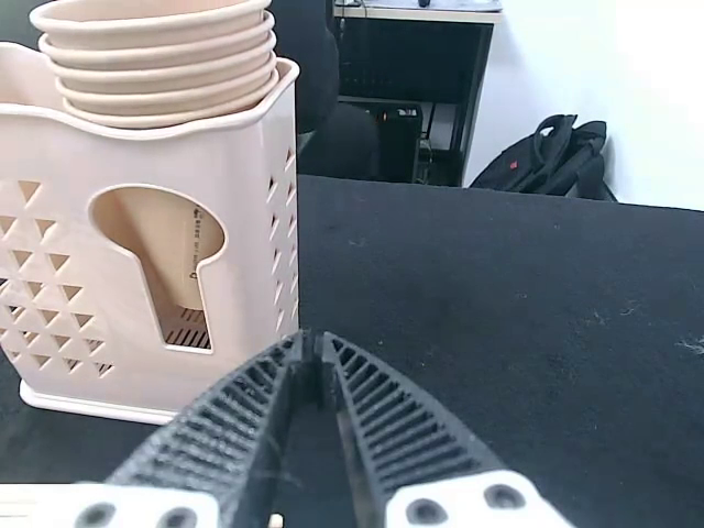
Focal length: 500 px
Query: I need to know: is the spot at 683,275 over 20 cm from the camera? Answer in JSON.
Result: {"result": true}
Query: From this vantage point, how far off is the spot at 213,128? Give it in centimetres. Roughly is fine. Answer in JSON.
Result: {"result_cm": 16}
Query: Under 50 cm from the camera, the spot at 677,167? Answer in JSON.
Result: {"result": false}
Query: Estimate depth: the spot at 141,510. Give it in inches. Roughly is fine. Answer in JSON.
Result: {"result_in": 3}
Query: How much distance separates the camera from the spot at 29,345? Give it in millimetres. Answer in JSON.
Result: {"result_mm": 232}
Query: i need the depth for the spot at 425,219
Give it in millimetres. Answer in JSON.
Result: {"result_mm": 409}
